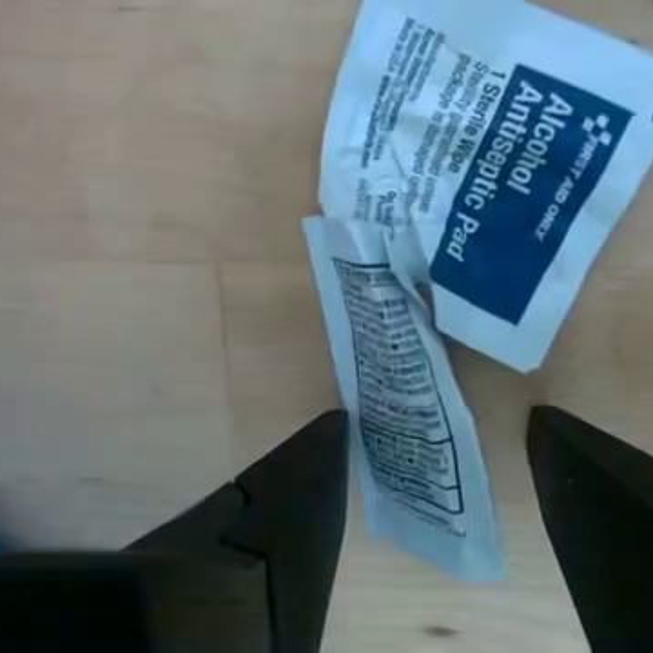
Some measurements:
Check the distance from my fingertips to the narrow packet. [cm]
From the fingertips, the distance to the narrow packet comes to 1.1 centimeters.
